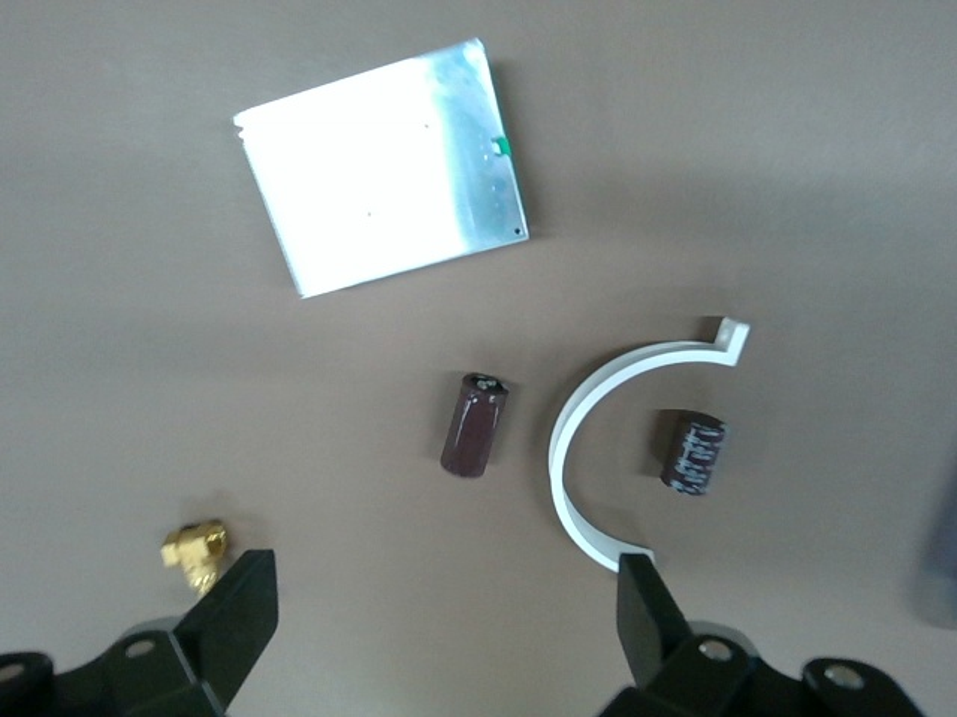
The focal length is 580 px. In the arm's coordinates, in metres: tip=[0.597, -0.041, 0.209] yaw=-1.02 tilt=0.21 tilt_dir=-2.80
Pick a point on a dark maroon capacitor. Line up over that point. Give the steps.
Dark maroon capacitor: pixel (483, 395)
Spot straight below the gripper: (481, 363)
Gap right in the image ≈ 0.002 m
Gap up in the image ≈ -0.013 m
Image right, in the arm's axes = (cos(yaw), sin(yaw)) = (cos(-1.02), sin(-1.02)) = (0.523, -0.852)
Image up, in the arm's axes = (-sin(yaw), cos(yaw)) = (0.852, 0.523)
Move = gap right × image right + gap up × image up = 0.002 × (0.523, -0.852) + (-0.013) × (0.852, 0.523) = (-0.010, -0.009) m
New position = tip + move = (0.597, -0.041) + (-0.010, -0.009) = (0.587, -0.050) m
Distance to move = √((-0.010)² + (-0.009)²) = 0.013 m
Lined up before moving (within 0.02 m)? 0.013 < 0.02, so yes
